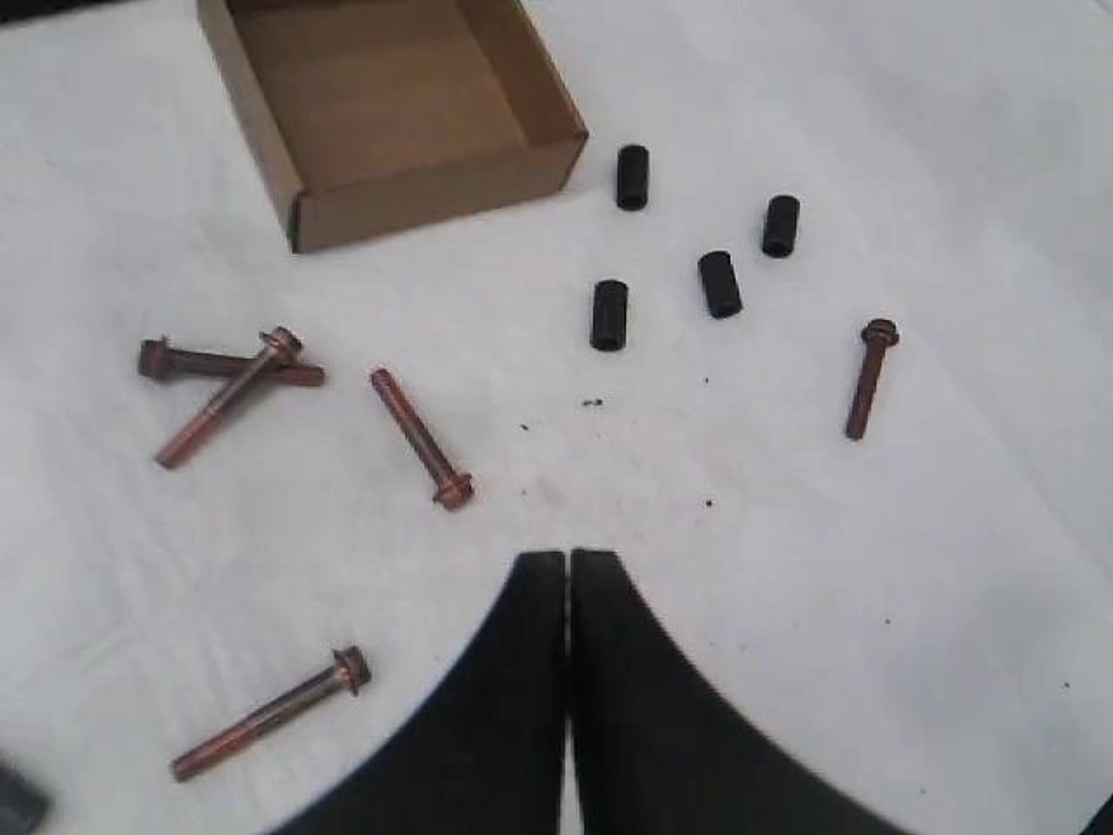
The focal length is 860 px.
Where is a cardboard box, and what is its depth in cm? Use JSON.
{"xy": [392, 113], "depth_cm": 42.9}
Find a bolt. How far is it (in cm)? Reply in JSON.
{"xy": [454, 486], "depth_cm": 35.5}
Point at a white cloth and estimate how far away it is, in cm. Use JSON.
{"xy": [894, 599], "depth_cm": 42.1}
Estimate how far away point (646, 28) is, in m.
0.51
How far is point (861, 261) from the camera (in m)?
0.50
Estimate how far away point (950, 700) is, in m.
0.41
